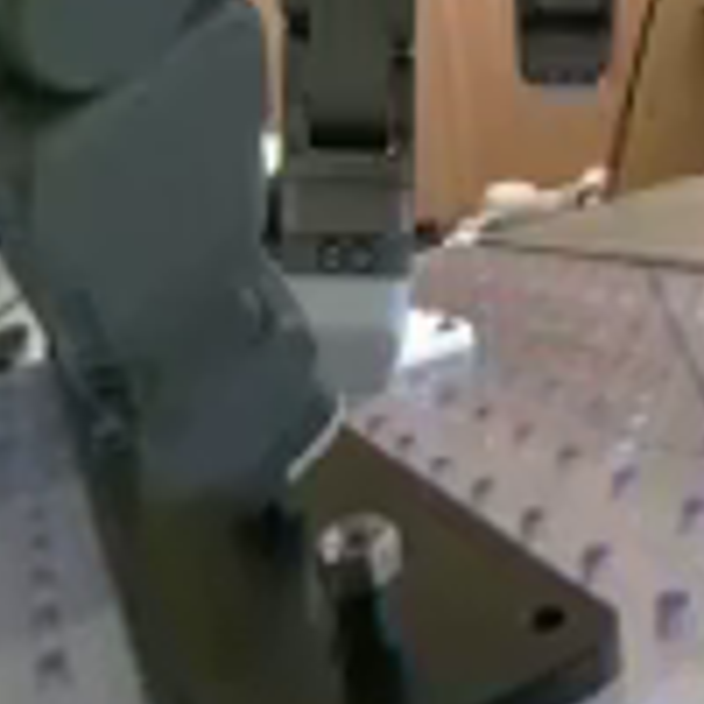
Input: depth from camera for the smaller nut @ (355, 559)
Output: 157mm
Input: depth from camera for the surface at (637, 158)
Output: 3209mm
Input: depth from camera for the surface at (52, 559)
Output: 263mm
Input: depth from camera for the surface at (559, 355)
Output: 323mm
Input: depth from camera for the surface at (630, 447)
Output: 234mm
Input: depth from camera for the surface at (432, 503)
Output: 210mm
